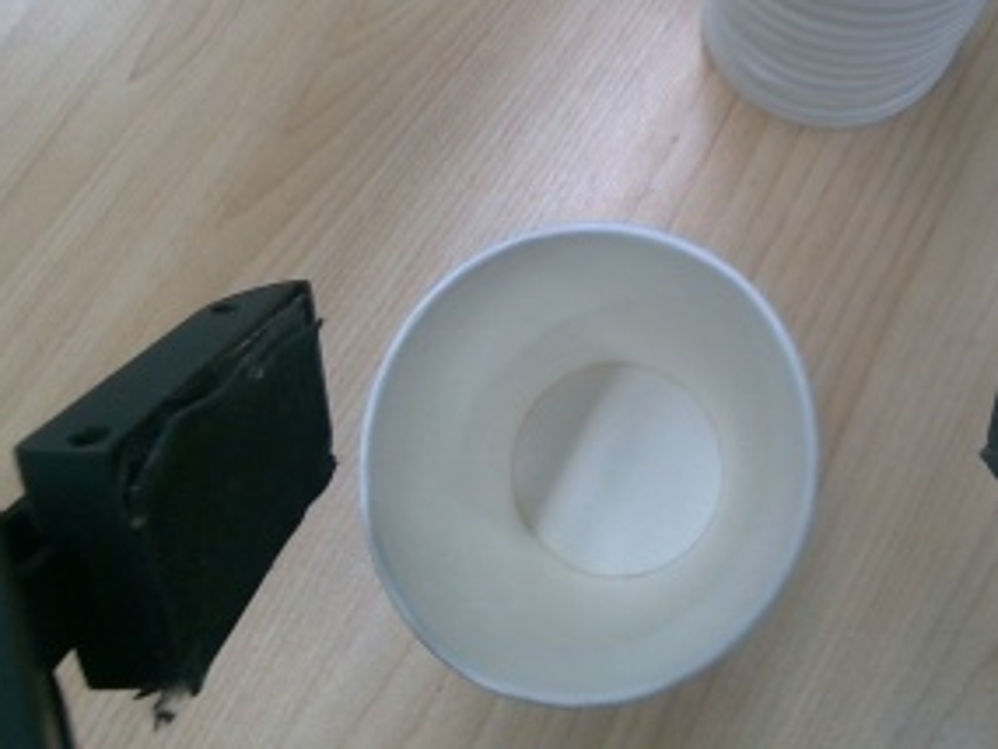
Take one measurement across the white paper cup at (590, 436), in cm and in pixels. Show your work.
Real size ~ 7.4 cm
Edge pixels: (590, 229), (590, 705)
Size in pixels = 705 - 229 = 476 px
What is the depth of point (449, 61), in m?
0.224
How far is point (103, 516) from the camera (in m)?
0.061
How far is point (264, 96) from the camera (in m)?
0.226
